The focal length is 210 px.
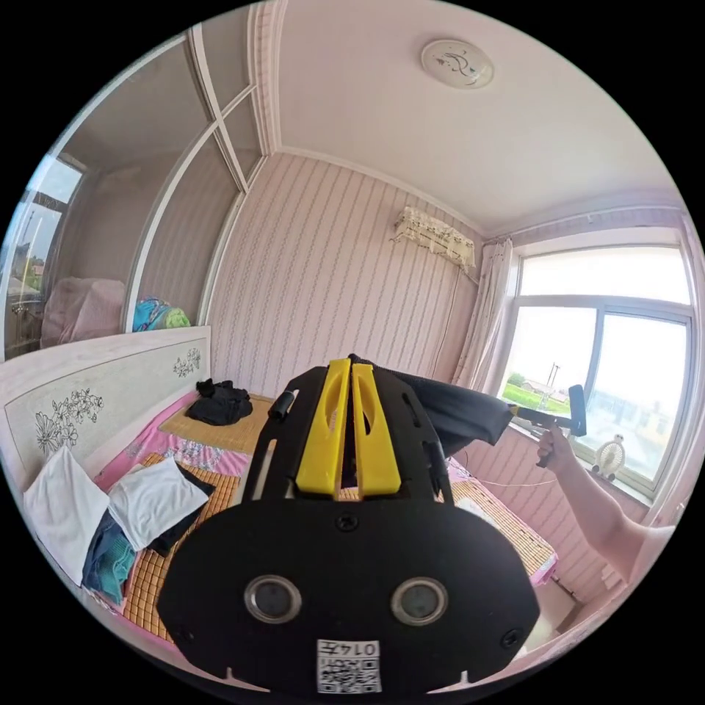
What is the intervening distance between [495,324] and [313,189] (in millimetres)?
2665

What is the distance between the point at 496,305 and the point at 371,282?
1691mm

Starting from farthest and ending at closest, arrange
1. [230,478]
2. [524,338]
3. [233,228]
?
1. [524,338]
2. [233,228]
3. [230,478]

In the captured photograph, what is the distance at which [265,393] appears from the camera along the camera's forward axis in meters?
2.073

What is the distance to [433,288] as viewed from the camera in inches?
93.33

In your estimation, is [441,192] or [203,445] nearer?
[203,445]

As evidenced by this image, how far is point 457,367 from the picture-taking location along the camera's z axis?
8.719ft

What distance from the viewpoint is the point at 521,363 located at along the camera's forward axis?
2.158 meters

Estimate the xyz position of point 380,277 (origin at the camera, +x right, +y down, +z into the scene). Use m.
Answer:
(0.272, -0.899, 2.158)

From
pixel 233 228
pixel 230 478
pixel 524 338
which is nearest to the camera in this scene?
pixel 230 478

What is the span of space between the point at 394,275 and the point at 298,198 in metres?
1.337

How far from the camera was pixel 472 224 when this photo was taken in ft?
7.808

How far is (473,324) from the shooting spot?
2.546m

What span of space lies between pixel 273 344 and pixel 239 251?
99.2 centimetres

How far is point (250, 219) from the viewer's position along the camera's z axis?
5.268 feet

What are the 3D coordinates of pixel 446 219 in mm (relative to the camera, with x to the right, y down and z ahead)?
(1209, -1866, 2247)

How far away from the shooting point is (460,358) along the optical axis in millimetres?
2656

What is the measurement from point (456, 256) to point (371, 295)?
129.1 centimetres

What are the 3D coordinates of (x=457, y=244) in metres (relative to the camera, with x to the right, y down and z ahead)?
(1.295, -1.462, 2.225)

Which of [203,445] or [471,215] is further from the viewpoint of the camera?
[471,215]

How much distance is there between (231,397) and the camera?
1.665 meters

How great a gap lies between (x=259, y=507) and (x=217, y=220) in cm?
234.5

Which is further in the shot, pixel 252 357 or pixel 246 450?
pixel 252 357
